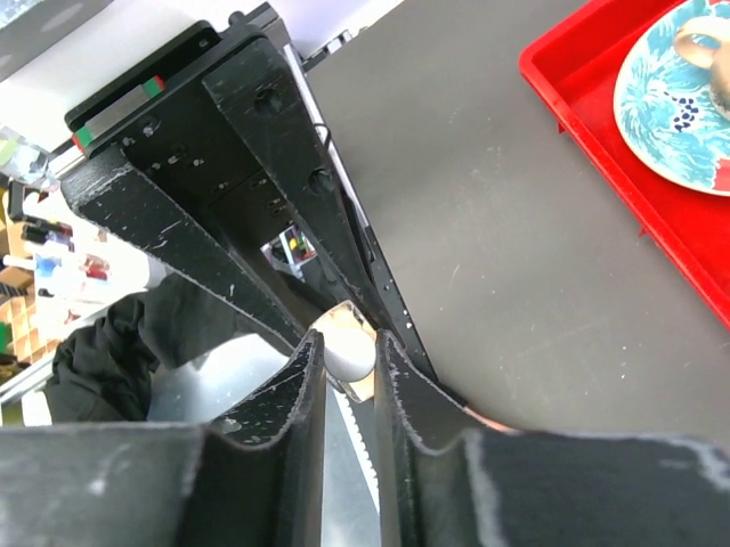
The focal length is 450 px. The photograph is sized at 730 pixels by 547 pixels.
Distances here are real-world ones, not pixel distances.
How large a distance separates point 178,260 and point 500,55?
55.0 centimetres

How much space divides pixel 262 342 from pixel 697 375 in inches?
19.74

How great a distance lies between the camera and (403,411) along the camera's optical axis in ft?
0.268

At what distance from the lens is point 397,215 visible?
0.581 meters

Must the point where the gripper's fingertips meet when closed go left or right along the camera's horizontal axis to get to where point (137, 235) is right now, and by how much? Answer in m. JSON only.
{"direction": "left", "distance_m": 0.064}

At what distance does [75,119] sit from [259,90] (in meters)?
0.052

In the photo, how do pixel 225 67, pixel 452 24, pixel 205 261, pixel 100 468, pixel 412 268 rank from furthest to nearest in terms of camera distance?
pixel 452 24 → pixel 412 268 → pixel 205 261 → pixel 225 67 → pixel 100 468

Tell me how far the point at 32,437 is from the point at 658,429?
0.515m

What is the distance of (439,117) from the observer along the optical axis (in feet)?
1.904

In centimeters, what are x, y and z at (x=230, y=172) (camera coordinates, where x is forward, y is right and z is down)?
(15.9, -4.8, -3.7)

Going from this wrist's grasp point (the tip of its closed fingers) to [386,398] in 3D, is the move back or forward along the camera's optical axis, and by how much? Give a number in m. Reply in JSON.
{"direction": "back", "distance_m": 0.058}

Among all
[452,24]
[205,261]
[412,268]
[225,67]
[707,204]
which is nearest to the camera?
[225,67]

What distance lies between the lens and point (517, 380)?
0.485 m

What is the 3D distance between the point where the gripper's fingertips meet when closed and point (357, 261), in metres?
0.030

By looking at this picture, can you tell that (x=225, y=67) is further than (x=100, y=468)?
Yes

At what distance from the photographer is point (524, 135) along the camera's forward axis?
0.529m

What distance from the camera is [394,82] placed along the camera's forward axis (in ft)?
2.030

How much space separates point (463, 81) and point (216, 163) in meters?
0.507

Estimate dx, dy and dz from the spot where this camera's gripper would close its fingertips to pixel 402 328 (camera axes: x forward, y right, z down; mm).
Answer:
(402, 49, 43)

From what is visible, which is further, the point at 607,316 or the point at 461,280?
the point at 461,280

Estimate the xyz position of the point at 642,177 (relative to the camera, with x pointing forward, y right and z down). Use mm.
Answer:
(462, 290, -105)

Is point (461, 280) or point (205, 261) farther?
point (461, 280)

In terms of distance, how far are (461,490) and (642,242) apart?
50.7 cm

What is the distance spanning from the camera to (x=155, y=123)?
0.411 feet

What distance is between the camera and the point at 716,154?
0.428 meters

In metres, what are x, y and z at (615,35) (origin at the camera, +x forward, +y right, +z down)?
(0.483, 0.274, -0.264)

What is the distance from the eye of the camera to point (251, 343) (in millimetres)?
632
